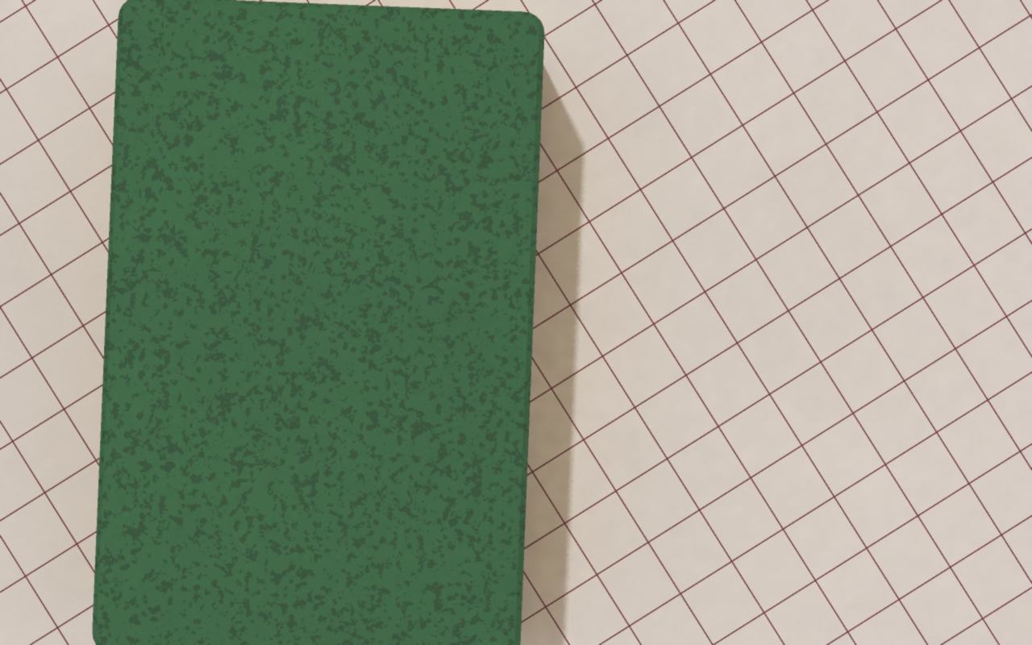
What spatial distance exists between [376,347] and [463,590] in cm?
4.4

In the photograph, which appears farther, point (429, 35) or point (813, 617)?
point (813, 617)

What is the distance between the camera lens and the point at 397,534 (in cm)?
34.7

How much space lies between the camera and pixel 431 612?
347 mm

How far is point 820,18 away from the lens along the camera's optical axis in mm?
389

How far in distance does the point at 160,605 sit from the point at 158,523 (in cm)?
1.4

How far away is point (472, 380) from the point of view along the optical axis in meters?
0.35

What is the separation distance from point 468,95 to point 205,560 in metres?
0.09

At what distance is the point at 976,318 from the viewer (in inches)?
15.29

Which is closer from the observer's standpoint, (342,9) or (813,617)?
(342,9)

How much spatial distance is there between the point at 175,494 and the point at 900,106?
15.5 centimetres

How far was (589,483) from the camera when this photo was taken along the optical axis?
38.8cm

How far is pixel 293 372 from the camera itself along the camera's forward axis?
348 millimetres

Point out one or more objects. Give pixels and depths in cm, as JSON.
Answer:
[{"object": "sponge", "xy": [318, 325], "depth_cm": 34.8}]

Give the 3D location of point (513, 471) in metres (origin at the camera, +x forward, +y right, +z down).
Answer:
(0.348, 0.000, 0.025)

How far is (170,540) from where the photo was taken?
34.7cm

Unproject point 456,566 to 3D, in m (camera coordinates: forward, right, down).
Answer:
(0.347, -0.010, 0.042)
